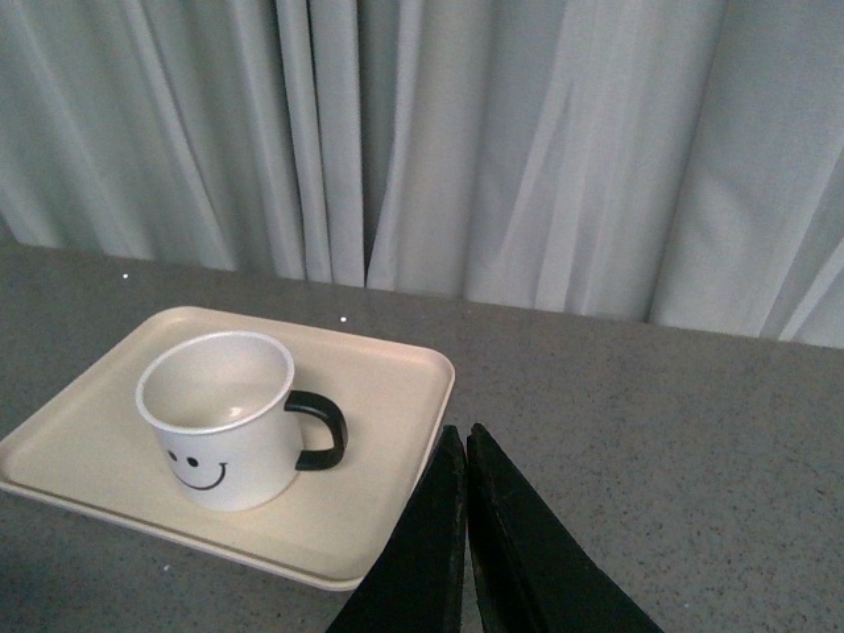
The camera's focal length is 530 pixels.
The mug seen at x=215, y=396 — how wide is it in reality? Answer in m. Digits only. 0.082
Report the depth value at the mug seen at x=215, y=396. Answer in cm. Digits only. 37.3
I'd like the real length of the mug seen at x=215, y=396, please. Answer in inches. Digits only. 4.6
